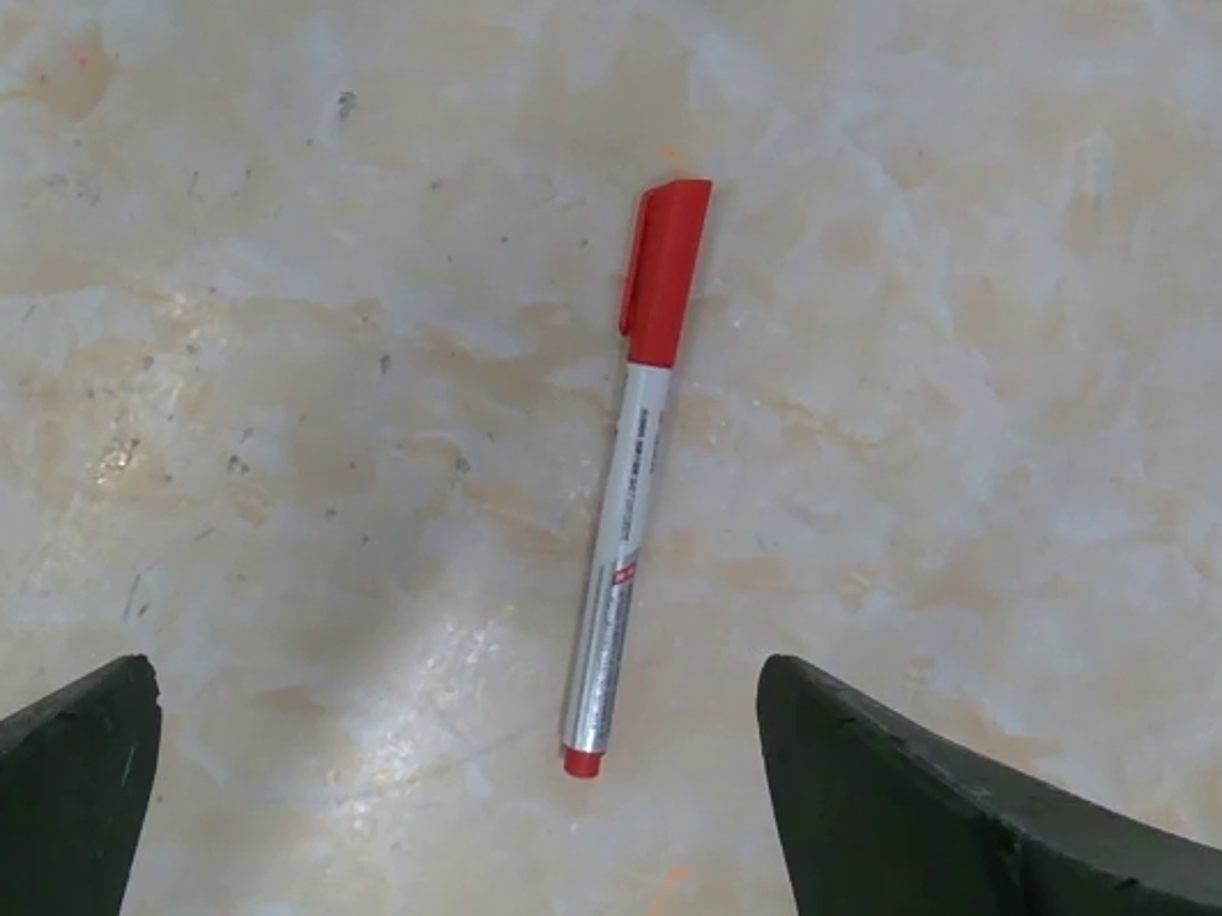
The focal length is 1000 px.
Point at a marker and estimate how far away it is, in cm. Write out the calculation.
Location: (670, 212)
Edges: (567, 772), (677, 179)
Size in pixels = √((677 - 567)² + (772 - 179)²) = 603 px
Actual size ≈ 14.1 cm
Distance = focal length · actual size / size in pixels = 1000 · 14.1 / 603 = 23.4 cm
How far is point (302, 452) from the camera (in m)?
0.23
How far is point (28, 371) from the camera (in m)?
0.22
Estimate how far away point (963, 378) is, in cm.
24.4
